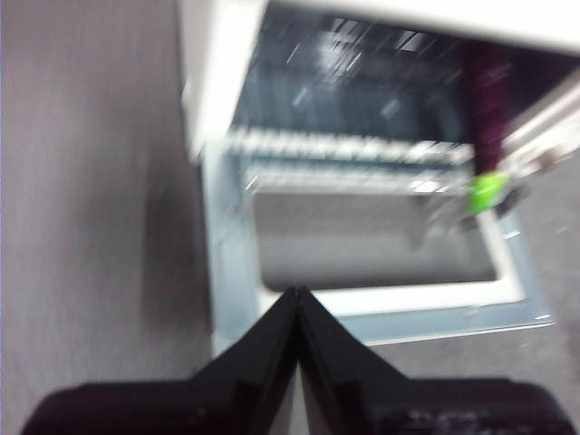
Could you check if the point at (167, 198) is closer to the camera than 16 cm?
No.

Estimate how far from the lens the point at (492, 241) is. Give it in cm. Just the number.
38.2

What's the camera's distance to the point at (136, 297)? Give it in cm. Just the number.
30.5

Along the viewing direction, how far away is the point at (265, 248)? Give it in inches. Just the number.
13.8

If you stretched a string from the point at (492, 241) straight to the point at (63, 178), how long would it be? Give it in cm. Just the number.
37.1

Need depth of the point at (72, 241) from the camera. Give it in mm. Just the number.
306

